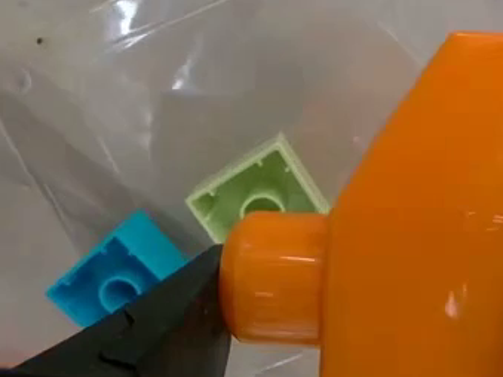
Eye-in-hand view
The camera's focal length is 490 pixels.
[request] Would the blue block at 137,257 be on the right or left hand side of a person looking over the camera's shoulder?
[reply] left
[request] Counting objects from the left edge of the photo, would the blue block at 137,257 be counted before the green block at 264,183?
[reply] yes
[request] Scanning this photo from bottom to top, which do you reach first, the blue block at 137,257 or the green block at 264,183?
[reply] the blue block
